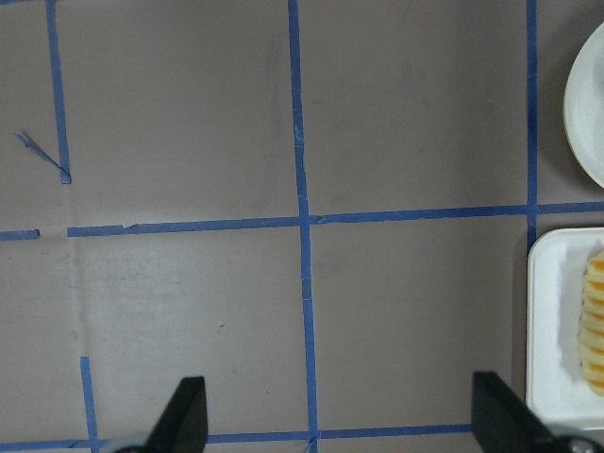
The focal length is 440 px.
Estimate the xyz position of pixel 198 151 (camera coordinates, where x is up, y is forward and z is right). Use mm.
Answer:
(75, 452, -113)

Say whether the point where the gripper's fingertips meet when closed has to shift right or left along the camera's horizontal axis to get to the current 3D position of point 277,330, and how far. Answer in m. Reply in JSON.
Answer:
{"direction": "left", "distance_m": 0.043}

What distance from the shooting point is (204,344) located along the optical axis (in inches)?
18.76

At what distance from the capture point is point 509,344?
0.47 meters

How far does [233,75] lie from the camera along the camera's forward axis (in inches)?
17.47

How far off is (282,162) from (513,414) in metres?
0.36

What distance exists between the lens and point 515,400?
0.409 ft

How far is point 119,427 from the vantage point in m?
0.49

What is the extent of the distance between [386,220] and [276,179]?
12.4cm

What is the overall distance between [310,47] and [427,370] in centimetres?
36.5

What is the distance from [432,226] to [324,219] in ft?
0.38

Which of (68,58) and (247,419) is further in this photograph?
(247,419)

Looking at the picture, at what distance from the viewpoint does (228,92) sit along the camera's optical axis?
1.462 feet

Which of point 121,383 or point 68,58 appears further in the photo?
point 121,383

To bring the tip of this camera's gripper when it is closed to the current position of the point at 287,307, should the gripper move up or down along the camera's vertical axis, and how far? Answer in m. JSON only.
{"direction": "down", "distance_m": 0.030}

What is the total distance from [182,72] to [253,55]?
7.4cm

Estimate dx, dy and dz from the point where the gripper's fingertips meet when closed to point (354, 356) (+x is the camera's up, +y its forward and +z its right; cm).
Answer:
(-8.5, 31.7, 4.0)

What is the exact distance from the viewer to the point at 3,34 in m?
0.44

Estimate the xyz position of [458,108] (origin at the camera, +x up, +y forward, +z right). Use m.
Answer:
(0.118, 0.446, 0.154)

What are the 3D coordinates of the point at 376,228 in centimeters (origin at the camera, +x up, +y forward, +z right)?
(-0.6, 46.1, 7.2)

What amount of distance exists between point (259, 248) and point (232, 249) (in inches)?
1.11

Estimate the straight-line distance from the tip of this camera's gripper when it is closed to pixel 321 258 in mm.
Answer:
306

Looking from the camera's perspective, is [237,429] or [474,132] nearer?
[474,132]

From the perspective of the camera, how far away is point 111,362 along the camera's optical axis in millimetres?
479

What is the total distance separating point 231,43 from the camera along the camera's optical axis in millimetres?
440
